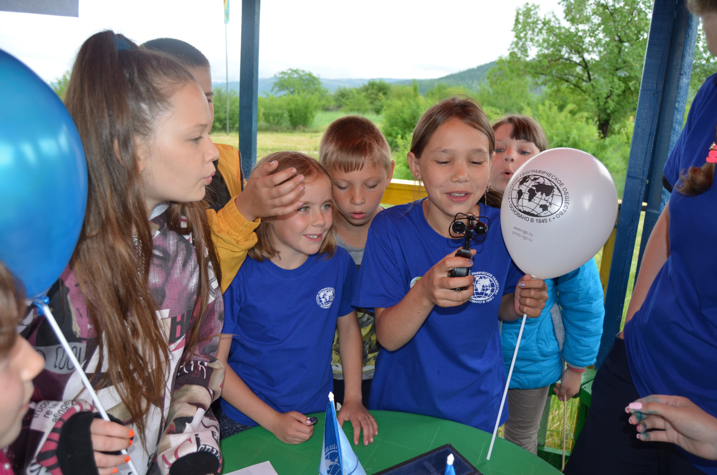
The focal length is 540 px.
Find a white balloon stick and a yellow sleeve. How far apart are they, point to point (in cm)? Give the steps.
White balloon stick: at (507, 385), depth ≈ 94.0 cm
Yellow sleeve: at (231, 239), depth ≈ 103.0 cm
Gap in the image plane ≈ 56.1 cm
Depth gap = 103.0 - 94.0 = 9.0 cm
Total distance = √(gap in the image plane² + depth gap²) = √(56.1² + 9.0²) = 56.8 cm
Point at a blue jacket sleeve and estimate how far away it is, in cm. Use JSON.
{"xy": [581, 313], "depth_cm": 129.9}
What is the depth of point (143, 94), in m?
0.795
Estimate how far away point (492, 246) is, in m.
1.116
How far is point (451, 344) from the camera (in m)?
1.093
